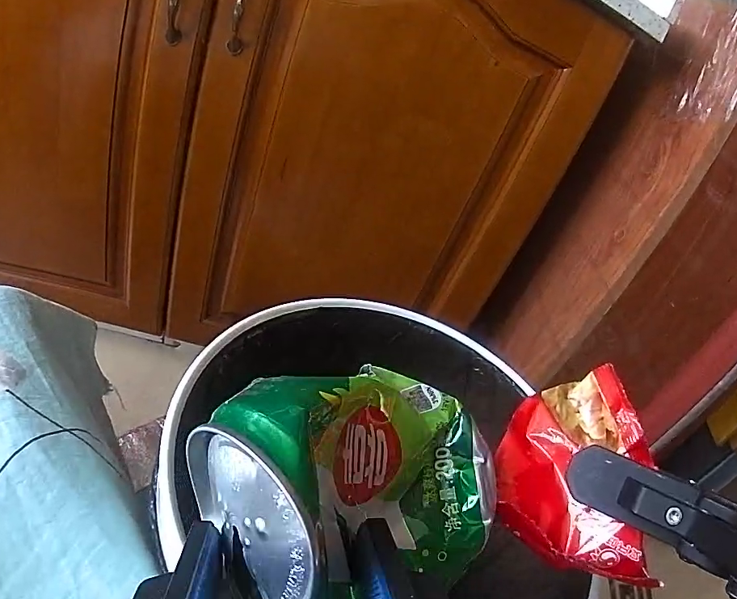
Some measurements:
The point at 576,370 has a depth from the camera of 65.7 cm.
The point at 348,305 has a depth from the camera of 25.2 cm.
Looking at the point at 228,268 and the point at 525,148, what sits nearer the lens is the point at 525,148.
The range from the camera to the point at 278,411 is 11.1 cm.
